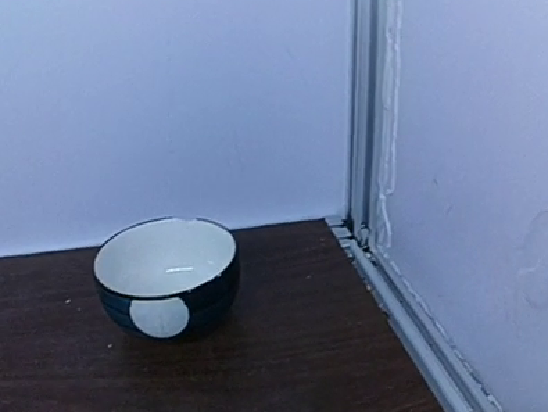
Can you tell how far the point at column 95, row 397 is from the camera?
29.7 cm
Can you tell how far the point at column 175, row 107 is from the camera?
47.3 cm
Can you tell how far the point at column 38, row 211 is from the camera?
48.7 cm
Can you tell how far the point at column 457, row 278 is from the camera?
36.7 cm
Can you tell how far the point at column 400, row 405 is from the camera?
28.3 cm
